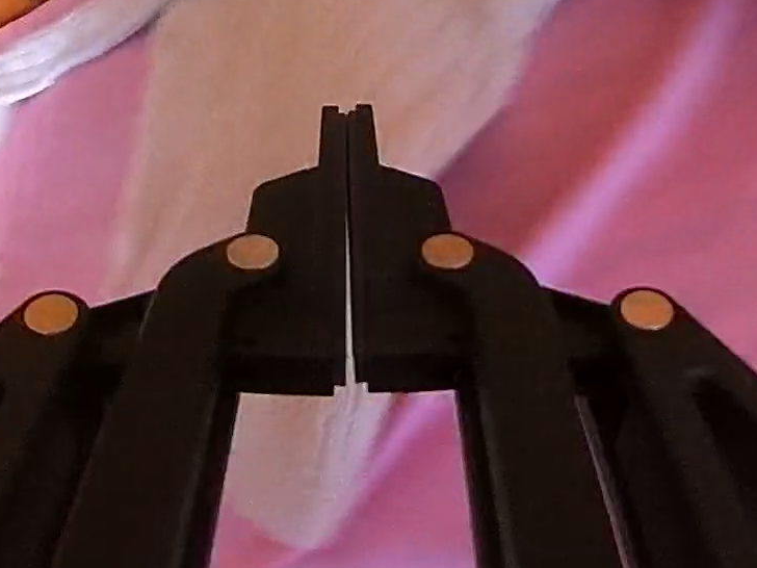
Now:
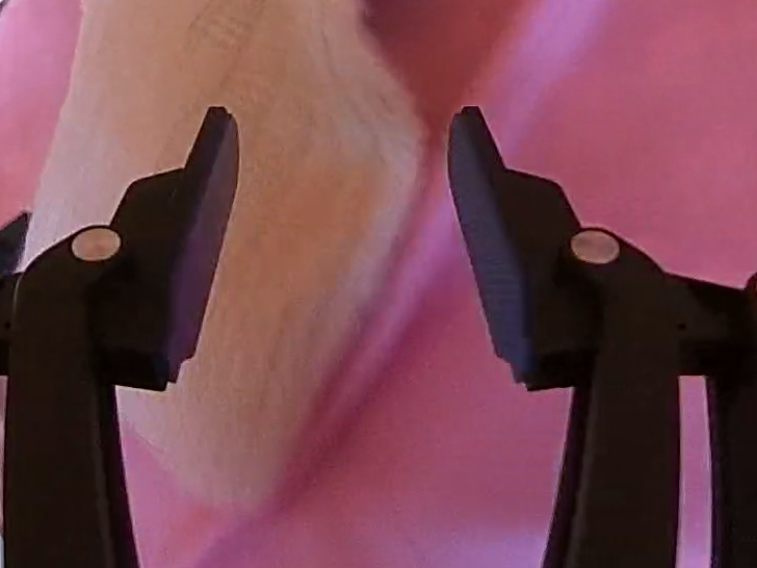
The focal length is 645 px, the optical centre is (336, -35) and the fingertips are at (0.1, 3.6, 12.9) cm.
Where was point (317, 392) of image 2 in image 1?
[361, 469]
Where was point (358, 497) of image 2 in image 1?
[388, 540]
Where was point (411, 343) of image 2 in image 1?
[420, 445]
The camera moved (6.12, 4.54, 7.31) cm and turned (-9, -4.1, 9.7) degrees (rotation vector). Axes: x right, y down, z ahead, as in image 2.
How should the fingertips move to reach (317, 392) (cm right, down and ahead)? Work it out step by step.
Same point in image 1: (361, 469)
Lens distortion: too large to triangulate
Depth by eye ≈ 16.6 cm
Right of the camera ≈ -0.6 cm
Down from the camera ≈ 13.1 cm
Offset = (right, down, depth) - fingertips = (-0.6, 13.1, 16.6) - (0.1, 3.6, 12.9) = (-0.7, 9.5, 3.7) cm
Between the fingers? no
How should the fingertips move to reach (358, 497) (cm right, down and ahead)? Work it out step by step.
Same point in image 1: (388, 540)
Lens distortion: too large to triangulate
Depth by eye ≈ 14.3 cm
Right of the camera ≈ 0.7 cm
Down from the camera ≈ 15.8 cm
Offset = (right, down, depth) - fingertips = (0.7, 15.8, 14.3) - (0.1, 3.6, 12.9) = (0.6, 12.2, 1.4) cm
Between the fingers? no
